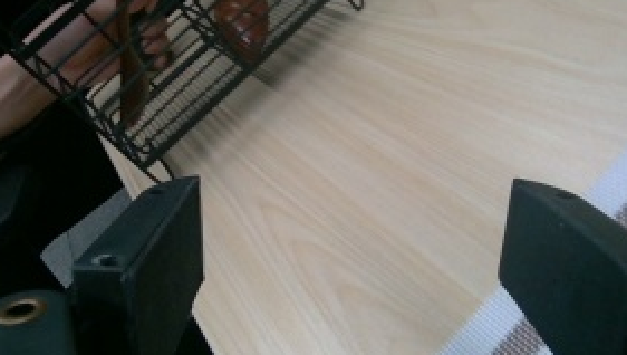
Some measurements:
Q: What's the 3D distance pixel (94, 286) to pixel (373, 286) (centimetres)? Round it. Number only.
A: 17
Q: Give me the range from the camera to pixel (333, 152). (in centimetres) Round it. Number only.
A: 29
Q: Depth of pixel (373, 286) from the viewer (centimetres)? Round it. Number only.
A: 22
